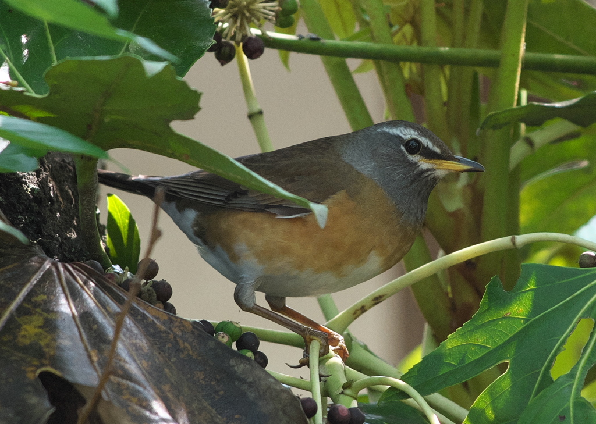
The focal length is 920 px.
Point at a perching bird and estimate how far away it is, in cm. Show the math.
Position in the image: (292, 234)
Edge pixels: (194, 243), (482, 168)
Apparent size = sqrt((482 - 194)^2 + (243 - 168)^2) = 298 px
True size: about 15.0 cm
Depth = focal length * true size / apparent size = 920 * 15.0 / 298 = 46.3 cm
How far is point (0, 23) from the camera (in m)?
0.35
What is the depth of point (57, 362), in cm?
29.0
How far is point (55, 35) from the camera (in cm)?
35.2
